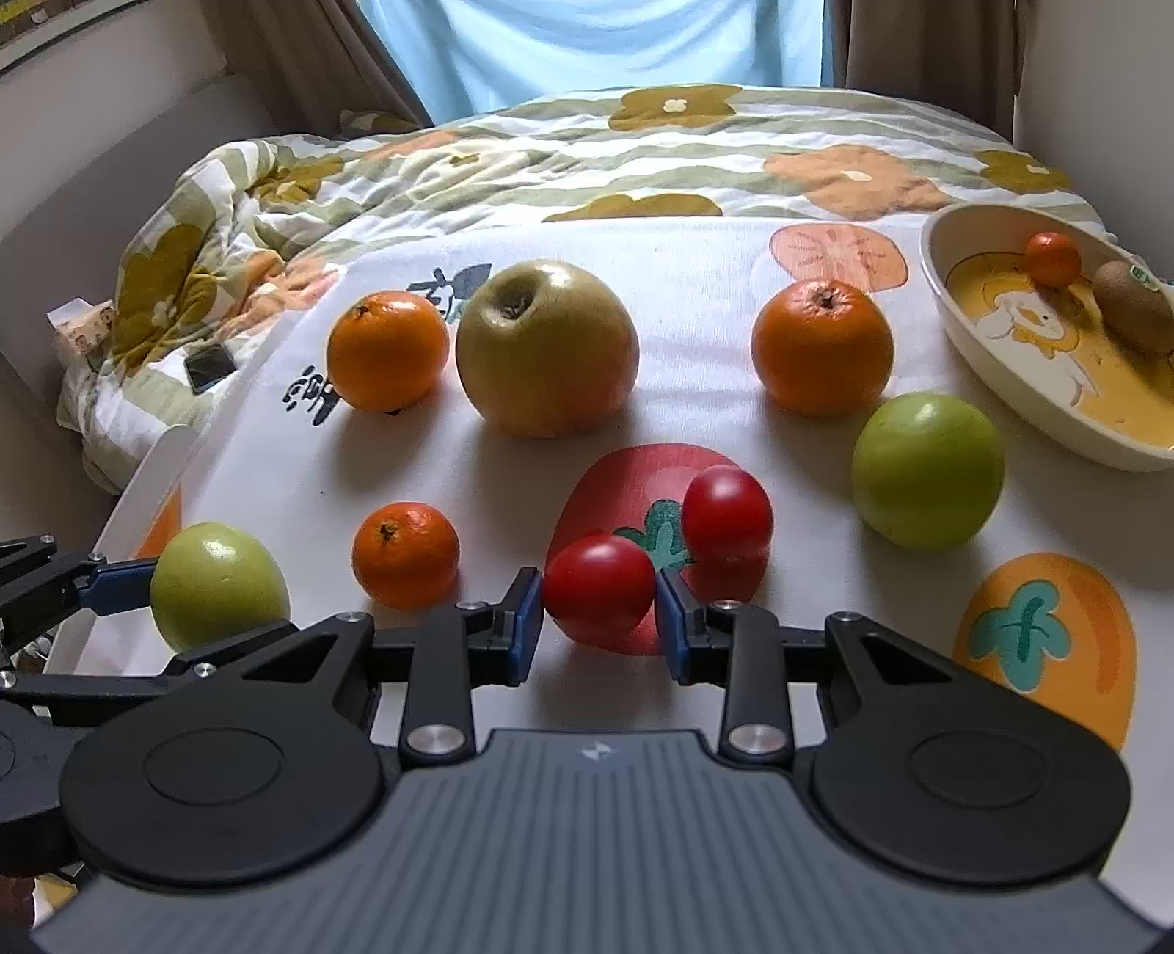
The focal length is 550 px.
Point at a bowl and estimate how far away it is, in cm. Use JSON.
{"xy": [954, 323], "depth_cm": 19.3}
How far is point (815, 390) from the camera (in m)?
0.195
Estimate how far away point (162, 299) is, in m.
0.741
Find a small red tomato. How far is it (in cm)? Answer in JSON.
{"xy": [599, 585], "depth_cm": 13.2}
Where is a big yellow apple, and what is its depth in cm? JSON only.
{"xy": [547, 349], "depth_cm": 19.2}
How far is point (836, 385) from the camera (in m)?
0.191
